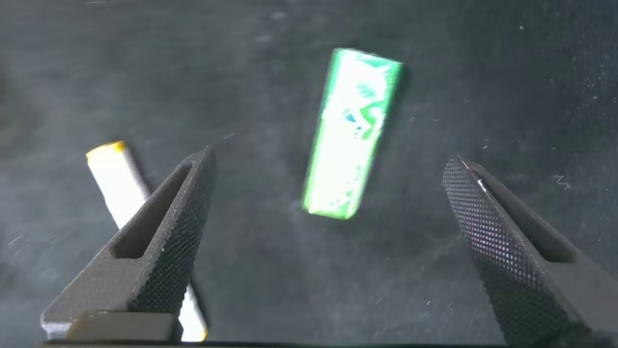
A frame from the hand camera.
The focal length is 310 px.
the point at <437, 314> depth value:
8.1 inches
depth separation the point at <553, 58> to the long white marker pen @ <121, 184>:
1.5 inches
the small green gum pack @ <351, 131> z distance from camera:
5.7 inches
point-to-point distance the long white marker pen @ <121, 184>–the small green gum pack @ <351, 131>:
5.3 inches
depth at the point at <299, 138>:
6.6 inches
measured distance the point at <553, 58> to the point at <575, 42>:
0.4 inches
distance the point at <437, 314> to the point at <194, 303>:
6.6 inches
